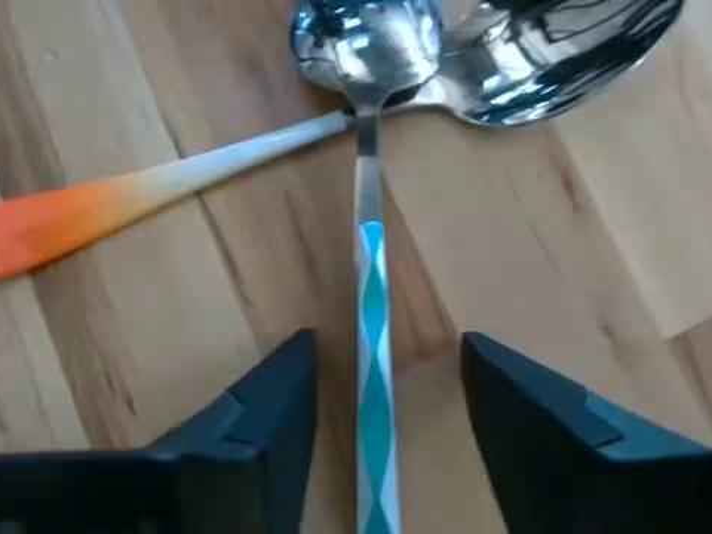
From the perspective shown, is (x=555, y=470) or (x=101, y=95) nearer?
(x=555, y=470)

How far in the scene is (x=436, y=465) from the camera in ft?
0.36

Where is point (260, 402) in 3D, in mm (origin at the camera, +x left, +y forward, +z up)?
(14, 69, -20)

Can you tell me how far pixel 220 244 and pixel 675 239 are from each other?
10.9 centimetres

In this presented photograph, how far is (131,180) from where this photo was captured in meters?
0.12

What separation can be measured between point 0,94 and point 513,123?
128mm

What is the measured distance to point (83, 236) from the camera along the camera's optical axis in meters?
0.12

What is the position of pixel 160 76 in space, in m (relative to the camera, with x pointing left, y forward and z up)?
(0.049, 0.122, 0.048)

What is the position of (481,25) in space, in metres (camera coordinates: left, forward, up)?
(-0.029, 0.112, 0.056)

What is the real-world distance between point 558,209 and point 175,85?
10.0 centimetres

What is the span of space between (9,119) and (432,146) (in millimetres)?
107

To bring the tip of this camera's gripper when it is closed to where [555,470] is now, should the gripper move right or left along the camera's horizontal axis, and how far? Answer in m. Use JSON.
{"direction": "right", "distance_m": 0.017}

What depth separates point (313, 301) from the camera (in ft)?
0.38

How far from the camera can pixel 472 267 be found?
0.12 m

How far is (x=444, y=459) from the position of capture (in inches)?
4.32

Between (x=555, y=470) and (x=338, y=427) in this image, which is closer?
(x=555, y=470)

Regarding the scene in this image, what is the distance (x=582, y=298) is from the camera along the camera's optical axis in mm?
114

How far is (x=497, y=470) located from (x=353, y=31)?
100mm

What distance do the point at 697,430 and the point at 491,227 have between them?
0.07 m

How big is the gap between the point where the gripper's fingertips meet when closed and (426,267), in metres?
0.02

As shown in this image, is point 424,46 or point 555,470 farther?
point 424,46

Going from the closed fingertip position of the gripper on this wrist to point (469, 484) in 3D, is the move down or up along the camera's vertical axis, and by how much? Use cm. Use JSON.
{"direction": "down", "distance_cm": 3.1}

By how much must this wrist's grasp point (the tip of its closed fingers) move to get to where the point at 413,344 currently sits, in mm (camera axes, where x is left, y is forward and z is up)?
(-3, 4, 0)

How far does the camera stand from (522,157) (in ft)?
0.39

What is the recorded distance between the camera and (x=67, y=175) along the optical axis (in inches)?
4.68
